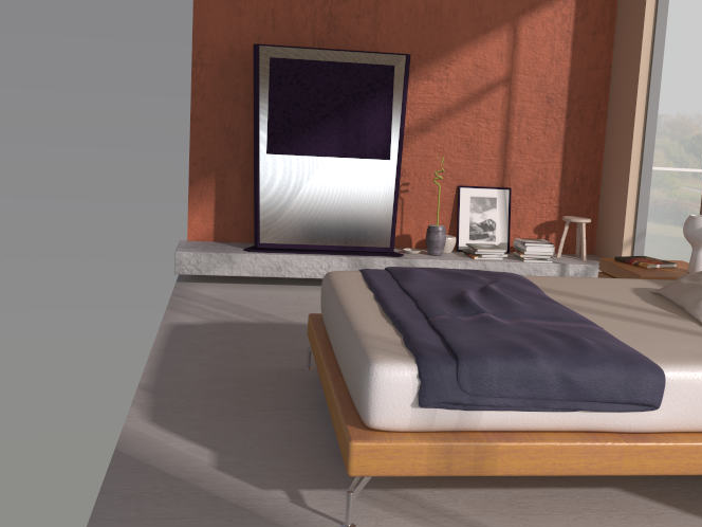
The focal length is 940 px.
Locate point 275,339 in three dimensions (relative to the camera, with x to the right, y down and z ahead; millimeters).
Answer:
(-458, 460, 5729)

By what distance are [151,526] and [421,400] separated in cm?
99

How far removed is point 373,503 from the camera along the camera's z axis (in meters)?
3.41

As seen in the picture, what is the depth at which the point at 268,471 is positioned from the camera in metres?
3.66

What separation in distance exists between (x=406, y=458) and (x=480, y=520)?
383mm

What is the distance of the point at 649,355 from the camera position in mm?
3455

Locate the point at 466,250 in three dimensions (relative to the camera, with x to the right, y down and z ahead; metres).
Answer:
(0.95, -0.11, 7.69)

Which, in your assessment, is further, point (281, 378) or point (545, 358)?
point (281, 378)

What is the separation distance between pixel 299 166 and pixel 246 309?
52.8 inches

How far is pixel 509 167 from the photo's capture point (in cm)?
790

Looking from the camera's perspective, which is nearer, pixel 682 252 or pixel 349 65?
pixel 349 65

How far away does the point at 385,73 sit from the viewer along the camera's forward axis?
725 centimetres

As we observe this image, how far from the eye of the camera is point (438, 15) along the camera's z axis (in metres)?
7.62

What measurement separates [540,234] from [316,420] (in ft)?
14.0

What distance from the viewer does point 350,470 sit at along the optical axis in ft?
10.4

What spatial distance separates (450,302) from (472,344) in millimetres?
701

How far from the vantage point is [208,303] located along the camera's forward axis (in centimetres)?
665

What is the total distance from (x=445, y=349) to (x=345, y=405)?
46 cm

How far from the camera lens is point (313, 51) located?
7.18 m

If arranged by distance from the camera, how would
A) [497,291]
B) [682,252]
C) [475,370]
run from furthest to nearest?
1. [682,252]
2. [497,291]
3. [475,370]

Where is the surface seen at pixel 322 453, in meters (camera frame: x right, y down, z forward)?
(-0.11, 0.78, 3.88)

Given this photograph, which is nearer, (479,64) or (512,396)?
(512,396)

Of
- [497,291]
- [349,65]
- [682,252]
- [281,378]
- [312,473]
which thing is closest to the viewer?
[312,473]
